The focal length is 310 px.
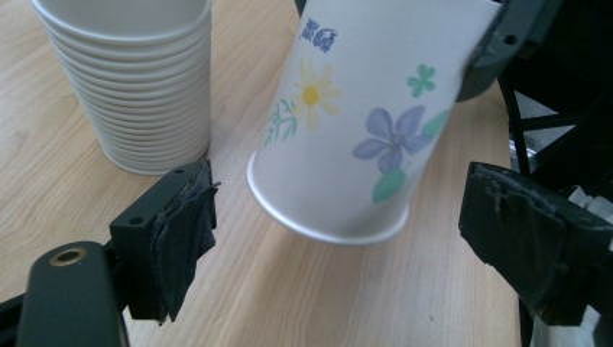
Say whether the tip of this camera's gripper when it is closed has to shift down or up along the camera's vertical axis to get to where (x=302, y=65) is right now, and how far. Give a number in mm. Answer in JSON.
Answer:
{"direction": "up", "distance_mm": 36}

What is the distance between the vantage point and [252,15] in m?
0.327

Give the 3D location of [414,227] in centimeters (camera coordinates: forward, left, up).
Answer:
(23.1, -7.9, -4.0)

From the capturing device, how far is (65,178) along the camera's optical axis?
190 mm

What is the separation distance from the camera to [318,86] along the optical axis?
0.316 ft

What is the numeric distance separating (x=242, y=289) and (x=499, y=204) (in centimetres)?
15.0

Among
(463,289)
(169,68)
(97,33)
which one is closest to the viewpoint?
(97,33)

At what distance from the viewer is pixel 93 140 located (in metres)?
0.208

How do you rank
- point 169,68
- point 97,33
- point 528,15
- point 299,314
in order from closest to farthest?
point 528,15 < point 97,33 < point 169,68 < point 299,314

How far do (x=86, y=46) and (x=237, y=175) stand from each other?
0.115 meters

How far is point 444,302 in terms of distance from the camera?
0.205 metres

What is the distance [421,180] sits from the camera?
0.259 m

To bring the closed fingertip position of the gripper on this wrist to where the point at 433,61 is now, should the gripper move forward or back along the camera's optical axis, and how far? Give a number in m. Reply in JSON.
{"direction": "back", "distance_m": 0.025}

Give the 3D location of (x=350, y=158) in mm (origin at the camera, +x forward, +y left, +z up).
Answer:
(100, -14, 5)

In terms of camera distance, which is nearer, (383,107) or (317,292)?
(383,107)

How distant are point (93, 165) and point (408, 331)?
8.76 inches

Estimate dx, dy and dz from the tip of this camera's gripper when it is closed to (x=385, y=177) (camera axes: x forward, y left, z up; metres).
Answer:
(-0.009, -0.016, 0.001)

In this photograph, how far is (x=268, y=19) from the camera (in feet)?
1.083

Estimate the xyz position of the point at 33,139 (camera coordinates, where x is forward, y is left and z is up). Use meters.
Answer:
(0.199, 0.174, 0.022)

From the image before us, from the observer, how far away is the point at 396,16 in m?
0.082

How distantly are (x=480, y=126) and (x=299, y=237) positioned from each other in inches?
9.14

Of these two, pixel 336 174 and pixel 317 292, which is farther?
pixel 317 292

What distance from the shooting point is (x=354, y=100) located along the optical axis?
0.093 metres

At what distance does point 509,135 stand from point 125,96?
347mm

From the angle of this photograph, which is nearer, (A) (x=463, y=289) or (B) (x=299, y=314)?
(B) (x=299, y=314)

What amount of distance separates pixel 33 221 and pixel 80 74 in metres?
0.093

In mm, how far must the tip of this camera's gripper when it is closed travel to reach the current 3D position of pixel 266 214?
107
